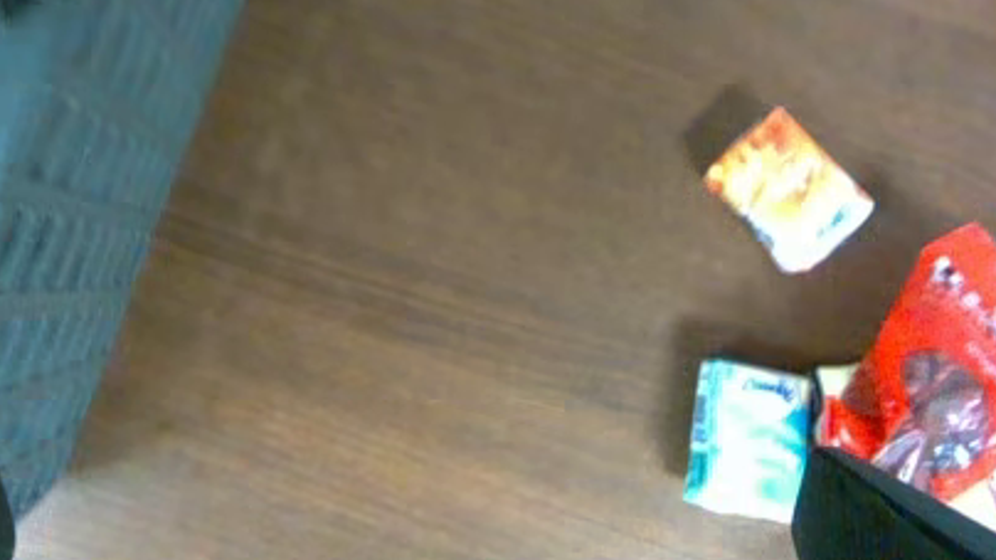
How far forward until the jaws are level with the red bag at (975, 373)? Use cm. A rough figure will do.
24
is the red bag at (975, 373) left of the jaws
No
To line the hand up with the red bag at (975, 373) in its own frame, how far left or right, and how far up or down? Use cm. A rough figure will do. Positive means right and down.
27, 17
